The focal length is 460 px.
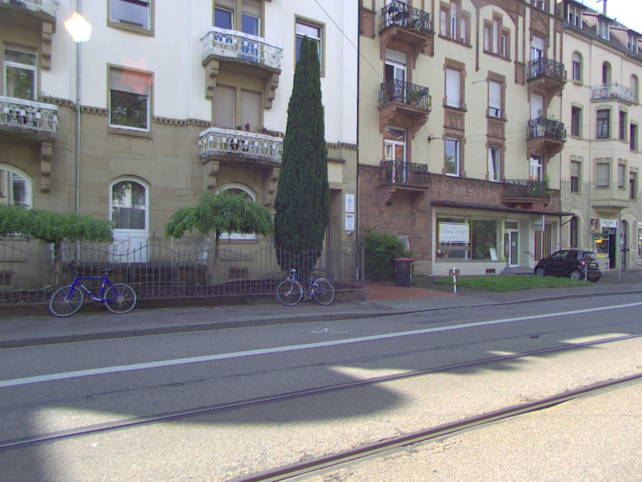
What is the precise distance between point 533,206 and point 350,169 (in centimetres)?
1272

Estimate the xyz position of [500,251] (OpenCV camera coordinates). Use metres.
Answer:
(10.22, 0.61, 27.36)

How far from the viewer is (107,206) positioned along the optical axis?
614 inches

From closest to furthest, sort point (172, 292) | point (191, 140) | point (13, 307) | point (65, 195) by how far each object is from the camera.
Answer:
1. point (13, 307)
2. point (172, 292)
3. point (65, 195)
4. point (191, 140)

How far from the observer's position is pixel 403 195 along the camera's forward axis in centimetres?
2303

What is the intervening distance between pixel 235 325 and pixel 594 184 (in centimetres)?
3110

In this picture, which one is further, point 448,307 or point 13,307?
point 448,307

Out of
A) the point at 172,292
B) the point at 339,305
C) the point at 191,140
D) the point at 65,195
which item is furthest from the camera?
the point at 191,140

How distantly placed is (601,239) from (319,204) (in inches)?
1101

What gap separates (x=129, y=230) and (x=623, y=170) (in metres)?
32.7

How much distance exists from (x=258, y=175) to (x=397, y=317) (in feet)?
31.9

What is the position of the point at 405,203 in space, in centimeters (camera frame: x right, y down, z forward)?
(412, -176, 2317)

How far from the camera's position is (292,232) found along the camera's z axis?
13.1m

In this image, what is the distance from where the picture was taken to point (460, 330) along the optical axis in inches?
347

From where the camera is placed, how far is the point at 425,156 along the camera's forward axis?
23996 millimetres

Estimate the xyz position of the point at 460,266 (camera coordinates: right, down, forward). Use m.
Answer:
(7.40, 1.29, 25.38)

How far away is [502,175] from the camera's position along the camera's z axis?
27.4 meters

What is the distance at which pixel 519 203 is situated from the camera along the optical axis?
2785 cm

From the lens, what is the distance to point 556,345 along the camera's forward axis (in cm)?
754

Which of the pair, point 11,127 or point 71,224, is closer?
point 71,224

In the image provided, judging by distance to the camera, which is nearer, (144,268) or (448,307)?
(448,307)

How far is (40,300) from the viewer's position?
9.14 meters

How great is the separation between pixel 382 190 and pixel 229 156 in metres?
8.08
